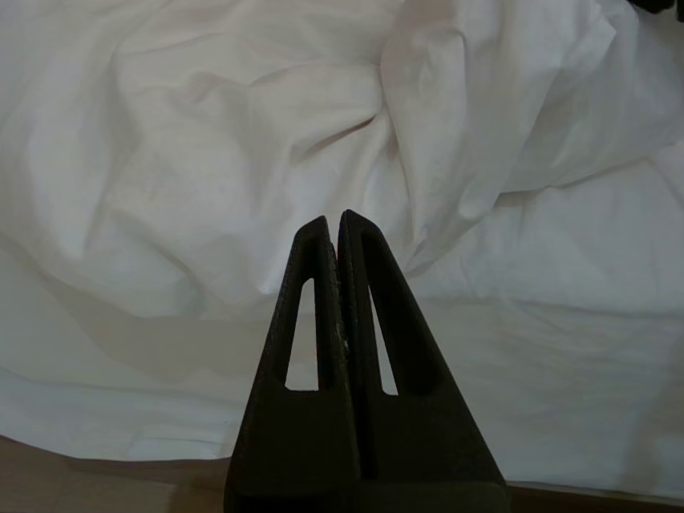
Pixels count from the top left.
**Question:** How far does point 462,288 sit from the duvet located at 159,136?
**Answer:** It's about 243 millimetres.

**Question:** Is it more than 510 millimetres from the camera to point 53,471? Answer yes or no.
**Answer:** yes

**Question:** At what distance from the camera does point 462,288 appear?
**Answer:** About 403 millimetres.

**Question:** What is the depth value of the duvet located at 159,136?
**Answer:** The camera is 281 millimetres from the duvet located at 159,136.

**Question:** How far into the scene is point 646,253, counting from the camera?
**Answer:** 409 millimetres or so.

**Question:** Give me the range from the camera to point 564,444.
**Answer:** I'd say 484 millimetres.

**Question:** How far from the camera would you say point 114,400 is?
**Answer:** Point 114,400 sits about 514 millimetres away.

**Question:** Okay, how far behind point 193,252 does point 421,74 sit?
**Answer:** Estimated 46 millimetres.

